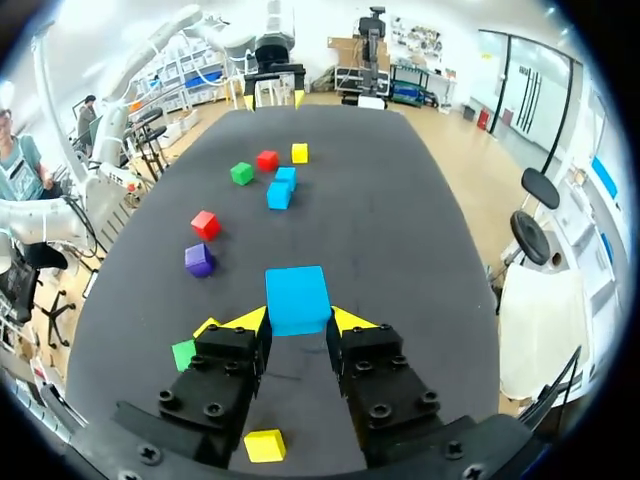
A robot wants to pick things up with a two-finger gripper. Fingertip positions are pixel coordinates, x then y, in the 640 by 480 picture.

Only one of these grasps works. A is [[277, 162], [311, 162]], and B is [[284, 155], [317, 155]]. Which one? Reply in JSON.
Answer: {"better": "B", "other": "misses"}

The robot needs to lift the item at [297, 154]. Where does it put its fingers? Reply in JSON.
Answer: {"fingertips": [[287, 156], [313, 156]]}

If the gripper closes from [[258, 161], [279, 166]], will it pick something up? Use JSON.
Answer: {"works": true}

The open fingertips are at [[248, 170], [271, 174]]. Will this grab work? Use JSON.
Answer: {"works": false, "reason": "misses"}

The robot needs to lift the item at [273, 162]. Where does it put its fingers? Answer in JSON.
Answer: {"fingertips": [[255, 162], [276, 169]]}

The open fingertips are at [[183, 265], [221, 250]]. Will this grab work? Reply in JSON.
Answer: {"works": true}

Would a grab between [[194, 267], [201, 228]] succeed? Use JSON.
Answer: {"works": false, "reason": "finger_hits_object"}

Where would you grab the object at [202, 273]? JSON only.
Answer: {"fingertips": [[181, 270], [224, 257]]}

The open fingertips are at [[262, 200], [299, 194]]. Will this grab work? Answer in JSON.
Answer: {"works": true}

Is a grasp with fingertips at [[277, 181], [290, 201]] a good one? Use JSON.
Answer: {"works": false, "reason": "too_narrow"}

